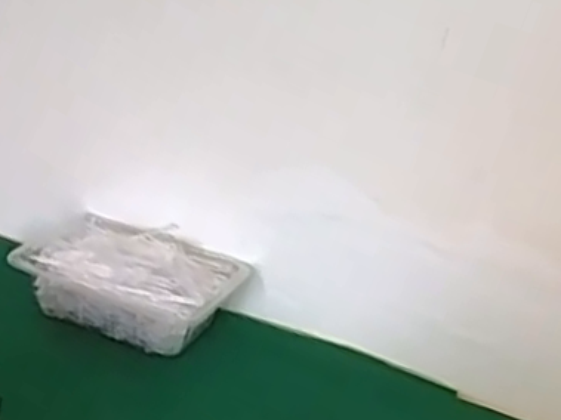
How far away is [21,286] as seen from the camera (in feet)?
2.625

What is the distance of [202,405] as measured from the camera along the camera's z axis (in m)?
0.696

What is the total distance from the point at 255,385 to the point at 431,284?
17.3 centimetres

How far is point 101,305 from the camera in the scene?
748 mm

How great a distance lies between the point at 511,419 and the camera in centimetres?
76.2

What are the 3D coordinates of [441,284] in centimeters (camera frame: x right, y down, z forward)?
(12.8, 6.2, 79.6)

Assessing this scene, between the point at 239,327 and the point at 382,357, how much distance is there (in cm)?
12.1

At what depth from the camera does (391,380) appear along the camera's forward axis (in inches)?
30.62

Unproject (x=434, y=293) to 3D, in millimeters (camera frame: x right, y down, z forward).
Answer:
(122, 69, 796)

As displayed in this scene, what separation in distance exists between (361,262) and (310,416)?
15.6 centimetres

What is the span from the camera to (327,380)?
749mm

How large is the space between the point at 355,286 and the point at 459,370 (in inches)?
4.18

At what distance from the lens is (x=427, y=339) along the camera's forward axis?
0.793 metres

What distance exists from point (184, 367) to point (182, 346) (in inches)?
0.74

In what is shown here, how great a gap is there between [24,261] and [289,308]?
227mm

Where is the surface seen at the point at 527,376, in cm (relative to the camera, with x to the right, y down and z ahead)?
(18.8, 13.0, 76.4)

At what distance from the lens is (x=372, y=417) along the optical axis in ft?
2.363

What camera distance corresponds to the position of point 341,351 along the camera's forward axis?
0.797 m
